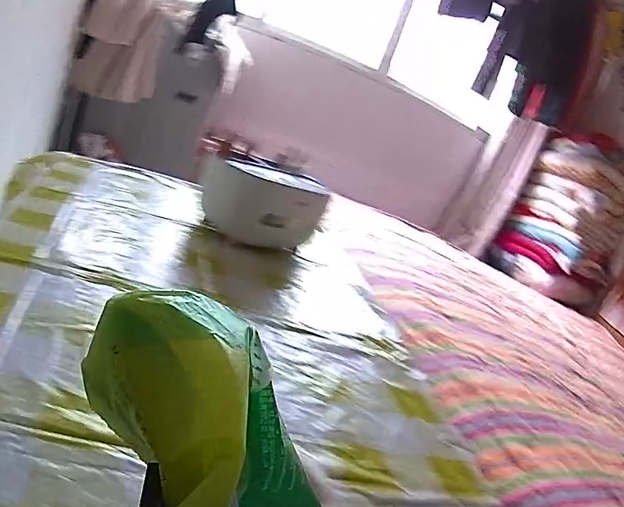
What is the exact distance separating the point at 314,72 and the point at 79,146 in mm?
1380

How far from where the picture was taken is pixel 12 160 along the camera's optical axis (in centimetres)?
105.6

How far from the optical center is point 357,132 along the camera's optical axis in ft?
9.206

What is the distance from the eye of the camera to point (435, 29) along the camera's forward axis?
2679mm

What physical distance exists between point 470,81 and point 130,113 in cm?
188.1

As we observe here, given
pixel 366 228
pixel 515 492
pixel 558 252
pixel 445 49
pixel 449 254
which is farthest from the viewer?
pixel 445 49

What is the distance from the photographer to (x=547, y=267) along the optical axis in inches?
99.05

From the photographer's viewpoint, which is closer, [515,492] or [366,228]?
[515,492]

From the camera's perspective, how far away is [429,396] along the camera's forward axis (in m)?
0.536

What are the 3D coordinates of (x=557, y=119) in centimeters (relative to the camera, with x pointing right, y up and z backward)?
(141.3, 80.4, -238.4)

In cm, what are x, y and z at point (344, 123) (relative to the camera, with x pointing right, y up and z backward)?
(21.9, 76.8, -276.6)

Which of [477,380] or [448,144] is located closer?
[477,380]

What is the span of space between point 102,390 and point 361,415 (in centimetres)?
36.3

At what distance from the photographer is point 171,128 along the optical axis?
1999mm

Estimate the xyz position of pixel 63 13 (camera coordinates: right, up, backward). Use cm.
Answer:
(-62.4, 71.6, -109.5)

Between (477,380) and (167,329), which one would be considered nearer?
(167,329)

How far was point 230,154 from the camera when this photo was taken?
2.364ft

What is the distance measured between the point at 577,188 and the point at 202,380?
9.613ft

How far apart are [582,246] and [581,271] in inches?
5.45

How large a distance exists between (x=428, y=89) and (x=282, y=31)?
0.959m

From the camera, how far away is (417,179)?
9.853 ft

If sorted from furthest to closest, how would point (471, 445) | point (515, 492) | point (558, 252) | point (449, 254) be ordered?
point (558, 252) → point (449, 254) → point (471, 445) → point (515, 492)

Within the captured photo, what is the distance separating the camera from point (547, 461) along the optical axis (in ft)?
1.684
